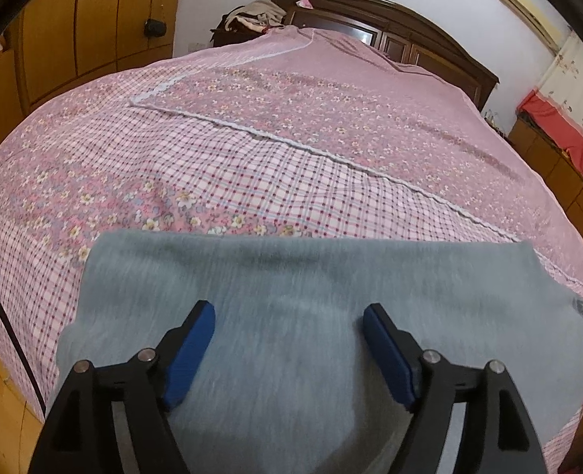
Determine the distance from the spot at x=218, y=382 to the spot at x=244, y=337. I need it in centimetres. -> Approx. 2.5 centimeters.
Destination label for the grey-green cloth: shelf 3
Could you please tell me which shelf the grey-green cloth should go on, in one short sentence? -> It should go on shelf 3.
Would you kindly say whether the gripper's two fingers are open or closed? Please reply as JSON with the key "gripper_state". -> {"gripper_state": "open"}
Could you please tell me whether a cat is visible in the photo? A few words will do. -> No, there isn't.
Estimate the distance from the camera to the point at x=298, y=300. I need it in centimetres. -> Approx. 12.4 centimeters.
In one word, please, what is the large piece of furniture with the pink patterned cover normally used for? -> Sleeping
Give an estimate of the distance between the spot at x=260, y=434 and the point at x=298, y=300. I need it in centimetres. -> Approx. 7.1 centimeters.
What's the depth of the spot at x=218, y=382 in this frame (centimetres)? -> Approx. 9.5 centimeters.
